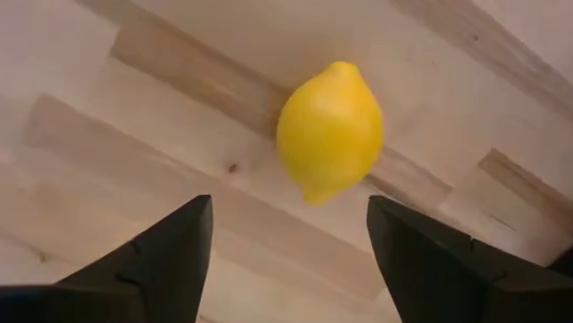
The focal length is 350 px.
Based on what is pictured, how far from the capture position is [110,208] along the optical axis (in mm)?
174

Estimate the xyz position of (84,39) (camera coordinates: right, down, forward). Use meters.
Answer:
(-0.083, -0.051, 0.138)

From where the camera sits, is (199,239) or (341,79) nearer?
(199,239)

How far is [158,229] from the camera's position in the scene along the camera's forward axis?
0.257 feet

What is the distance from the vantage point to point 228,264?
19.5 centimetres

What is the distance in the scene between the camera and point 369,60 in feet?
0.504

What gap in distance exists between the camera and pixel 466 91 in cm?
16.4

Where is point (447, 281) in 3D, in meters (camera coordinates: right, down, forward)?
(0.032, 0.024, 0.072)

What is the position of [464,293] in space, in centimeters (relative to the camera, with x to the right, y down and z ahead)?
(3.3, 2.5, 6.8)

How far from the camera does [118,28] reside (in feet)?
0.450

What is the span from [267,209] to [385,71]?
0.289 feet

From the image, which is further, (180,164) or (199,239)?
(180,164)

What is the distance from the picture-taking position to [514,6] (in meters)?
0.150

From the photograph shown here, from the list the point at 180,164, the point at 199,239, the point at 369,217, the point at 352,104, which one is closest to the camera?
the point at 199,239

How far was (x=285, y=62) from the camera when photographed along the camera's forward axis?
15.0 centimetres

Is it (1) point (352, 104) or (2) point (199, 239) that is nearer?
(2) point (199, 239)

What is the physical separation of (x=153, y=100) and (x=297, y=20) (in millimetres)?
72

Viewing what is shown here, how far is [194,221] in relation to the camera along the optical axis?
0.083 metres

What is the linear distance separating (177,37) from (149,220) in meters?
0.094

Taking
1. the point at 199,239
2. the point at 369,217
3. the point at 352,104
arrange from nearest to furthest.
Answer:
the point at 199,239 < the point at 369,217 < the point at 352,104

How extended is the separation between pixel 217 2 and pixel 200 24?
1.1 cm

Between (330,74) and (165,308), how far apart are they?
4.00 inches

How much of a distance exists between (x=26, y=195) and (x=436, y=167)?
8.15 inches
